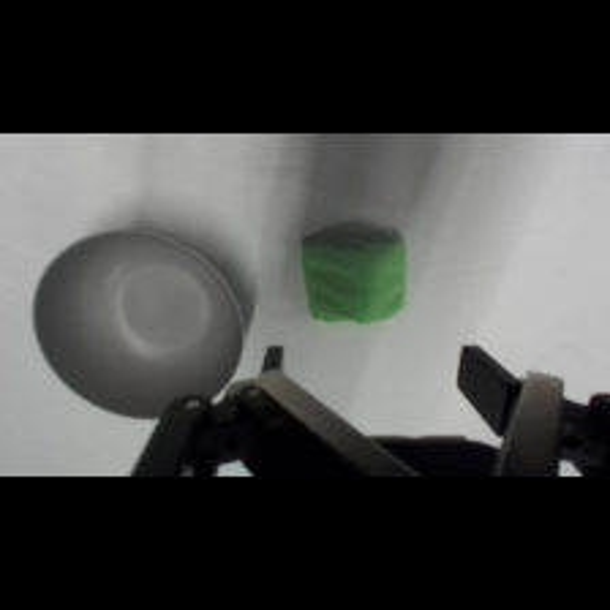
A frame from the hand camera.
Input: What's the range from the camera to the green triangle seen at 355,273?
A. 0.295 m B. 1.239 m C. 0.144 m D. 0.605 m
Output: A
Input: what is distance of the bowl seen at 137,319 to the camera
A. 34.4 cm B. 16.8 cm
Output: A
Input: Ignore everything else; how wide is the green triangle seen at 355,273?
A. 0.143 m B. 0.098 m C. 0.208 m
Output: B
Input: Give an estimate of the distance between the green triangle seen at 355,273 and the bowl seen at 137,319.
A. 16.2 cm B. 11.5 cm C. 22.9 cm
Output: C
